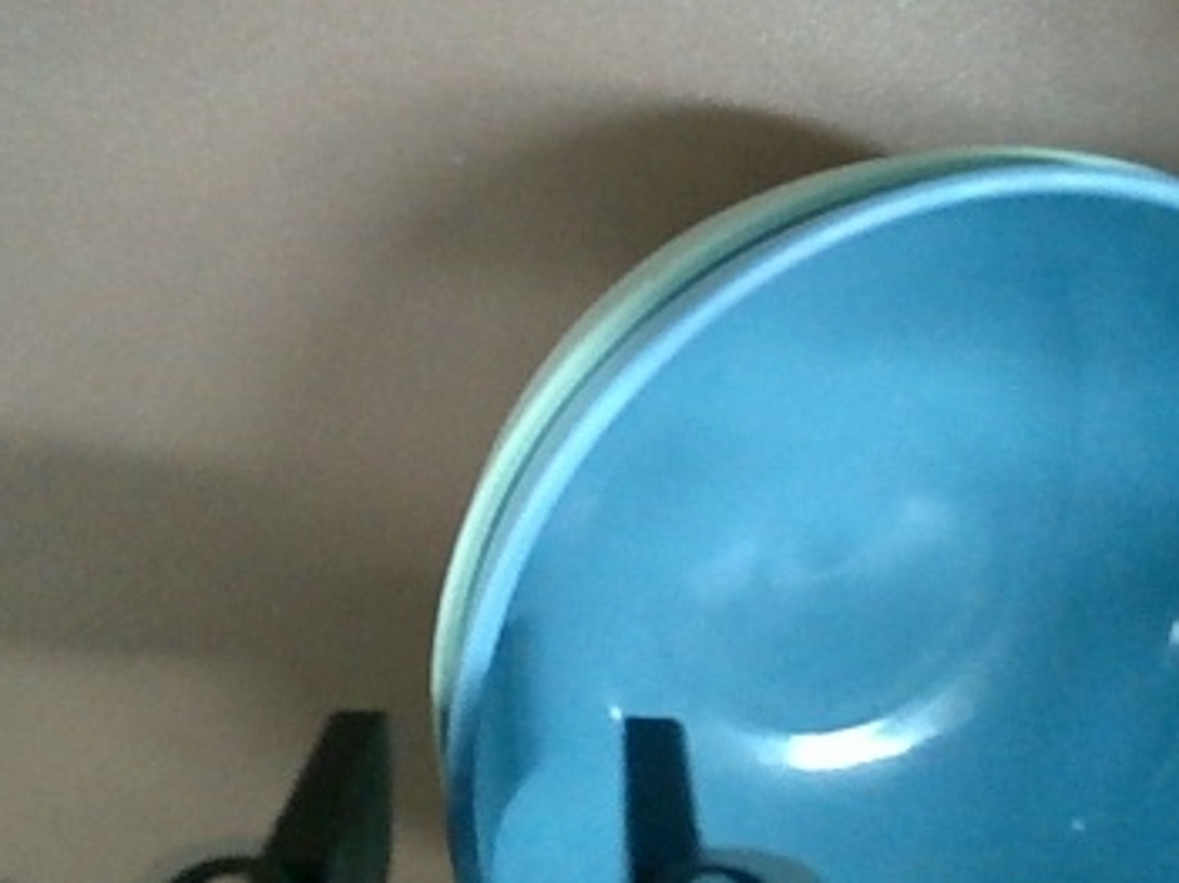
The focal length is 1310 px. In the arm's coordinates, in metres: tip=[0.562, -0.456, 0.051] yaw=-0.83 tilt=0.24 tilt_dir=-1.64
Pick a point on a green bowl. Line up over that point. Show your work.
Green bowl: pixel (471, 559)
Going straight down, the gripper lands at: (503, 838)
Offset right in the image ≈ -0.003 m
Offset up in the image ≈ 0.040 m
Image right, in the arm's axes = (cos(yaw), sin(yaw)) = (cos(-0.83), sin(-0.83)) = (0.675, -0.738)
Image up, in the arm's axes = (-sin(yaw), cos(yaw)) = (0.738, 0.675)
Move = offset right × image right + offset up × image up = -0.003 × (0.675, -0.738) + 0.040 × (0.738, 0.675) = (0.027, 0.029) m
Target = tip + move = (0.562, -0.456) + (0.027, 0.029) = (0.589, -0.427) m
Length of the move = √(0.027² + 0.029²) = 0.040 m
Lined up before moving (within 0.02 m)? 0.040 ≥ 0.02, so no
